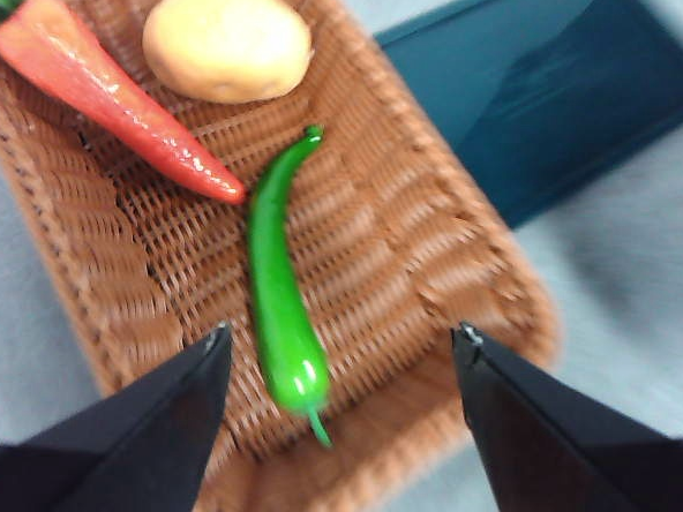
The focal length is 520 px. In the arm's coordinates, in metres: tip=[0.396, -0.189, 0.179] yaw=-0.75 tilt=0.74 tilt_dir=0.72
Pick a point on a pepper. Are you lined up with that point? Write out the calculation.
Pepper: pixel (279, 287)
Where the gripper would land if lowered vertically: (320, 388)
Offset right in the image ≈ -0.022 m
Offset up in the image ≈ 0.048 m
Image right, in the arm's axes = (cos(yaw), sin(yaw)) = (cos(-0.75), sin(-0.75)) = (0.732, -0.682)
Image up, in the arm's axes = (-sin(yaw), cos(yaw)) = (0.682, 0.732)
Move = offset right × image right + offset up × image up = -0.022 × (0.732, -0.682) + 0.048 × (0.682, 0.732) = (0.017, 0.050) m
Goal = tip + move = (0.396, -0.189) + (0.017, 0.050) = (0.413, -0.139) m
Length of the move = √(0.017² + 0.050²) = 0.053 m
Lined up (within 0.02 m)? 0.053 ≥ 0.02, so no
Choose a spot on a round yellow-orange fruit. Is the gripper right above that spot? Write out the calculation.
Round yellow-orange fruit: pixel (229, 39)
Where the gripper would land if lowered vertically: (320, 388)
Offset right in the image ≈ -0.051 m
Offset up in the image ≈ 0.171 m
Image right, in the arm's axes = (cos(yaw), sin(yaw)) = (cos(-0.75), sin(-0.75)) = (0.732, -0.682)
Image up, in the arm's axes = (-sin(yaw), cos(yaw)) = (0.682, 0.732)
Move = offset right × image right + offset up × image up = -0.051 × (0.732, -0.682) + 0.171 × (0.682, 0.732) = (0.079, 0.160) m
Goal = tip + move = (0.396, -0.189) + (0.079, 0.160) = (0.475, -0.029) m
Length of the move = √(0.079² + 0.160²) = 0.178 m
Lined up (within 0.02 m)? 0.178 ≥ 0.02, so no
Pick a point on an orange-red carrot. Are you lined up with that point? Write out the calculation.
Orange-red carrot: pixel (111, 90)
Where the gripper would land if lowered vertically: (320, 388)
Offset right in the image ≈ -0.108 m
Offset up in the image ≈ 0.139 m
Image right, in the arm's axes = (cos(yaw), sin(yaw)) = (cos(-0.75), sin(-0.75)) = (0.732, -0.682)
Image up, in the arm's axes = (-sin(yaw), cos(yaw)) = (0.682, 0.732)
Move = offset right × image right + offset up × image up = -0.108 × (0.732, -0.682) + 0.139 × (0.682, 0.732) = (0.016, 0.175) m
Goal = tip + move = (0.396, -0.189) + (0.016, 0.175) = (0.412, -0.014) m
Length of the move = √(0.016² + 0.175²) = 0.176 m
Lined up (within 0.02 m)? 0.176 ≥ 0.02, so no
